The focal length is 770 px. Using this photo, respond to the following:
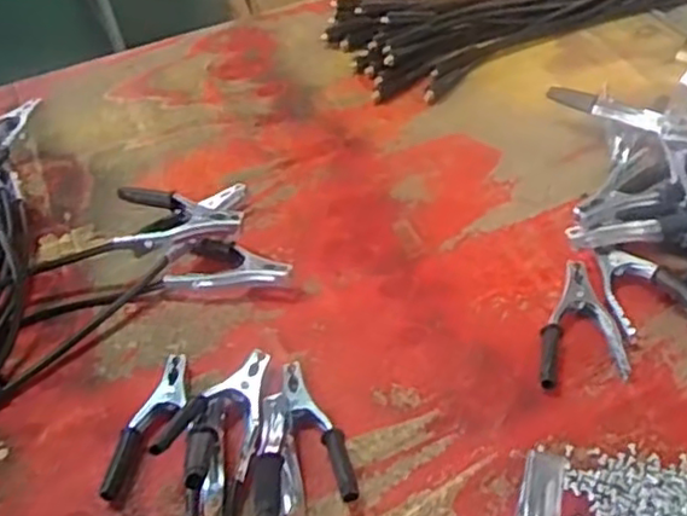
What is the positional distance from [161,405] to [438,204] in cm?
38.8

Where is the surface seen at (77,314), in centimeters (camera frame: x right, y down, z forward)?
(-27.6, 5.9, 80.8)

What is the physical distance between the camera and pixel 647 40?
1.10 metres

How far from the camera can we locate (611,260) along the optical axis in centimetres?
77.8

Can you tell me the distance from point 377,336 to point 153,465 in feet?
0.79

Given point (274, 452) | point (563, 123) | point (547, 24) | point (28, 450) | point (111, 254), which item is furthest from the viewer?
point (547, 24)

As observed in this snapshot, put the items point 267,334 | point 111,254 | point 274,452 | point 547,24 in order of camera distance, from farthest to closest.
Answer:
point 547,24 > point 111,254 > point 267,334 > point 274,452

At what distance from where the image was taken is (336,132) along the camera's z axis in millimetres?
998

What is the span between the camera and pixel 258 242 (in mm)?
865

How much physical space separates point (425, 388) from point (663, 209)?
1.021 feet

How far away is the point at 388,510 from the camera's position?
0.64m

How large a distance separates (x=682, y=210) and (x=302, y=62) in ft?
1.91

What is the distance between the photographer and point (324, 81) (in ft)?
3.53

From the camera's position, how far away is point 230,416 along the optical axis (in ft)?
2.30

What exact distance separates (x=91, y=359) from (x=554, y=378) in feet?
1.48

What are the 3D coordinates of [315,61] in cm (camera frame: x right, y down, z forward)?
(-4.0, -28.5, 111.3)

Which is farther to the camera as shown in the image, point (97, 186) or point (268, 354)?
point (97, 186)

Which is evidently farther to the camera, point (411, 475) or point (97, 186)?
point (97, 186)

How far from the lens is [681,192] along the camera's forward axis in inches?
30.45

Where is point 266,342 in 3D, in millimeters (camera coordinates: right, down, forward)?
(-77, 84, 769)

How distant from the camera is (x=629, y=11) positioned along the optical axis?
1.14m

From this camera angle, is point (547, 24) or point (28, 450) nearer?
point (28, 450)

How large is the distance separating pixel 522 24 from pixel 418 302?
21.74 inches
